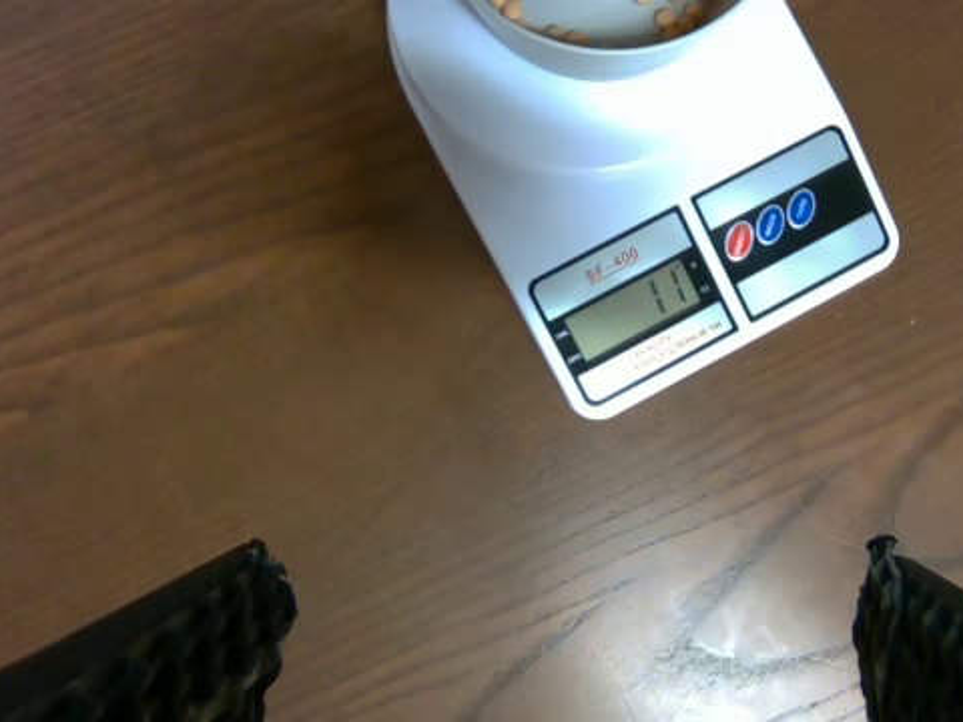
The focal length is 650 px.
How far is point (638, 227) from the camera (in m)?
0.255
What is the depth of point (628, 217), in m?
0.254
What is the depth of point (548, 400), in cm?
27.3
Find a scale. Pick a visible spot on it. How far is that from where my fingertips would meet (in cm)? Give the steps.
Where the fingertips would meet: pixel (574, 593), depth ≈ 9.5 cm
Scale: pixel (657, 167), depth ≈ 25.3 cm
Ahead = object depth − fingertip depth = 25.3 − 9.5 = 15.8 cm
Right of the fingertips ≈ 3.1 cm
Down from the fingertips ≈ -10.9 cm
Straight-line distance = √(ahead² + right² + down²) = √(15.8² + 3.1² + (-10.9)²) = 19.4 cm
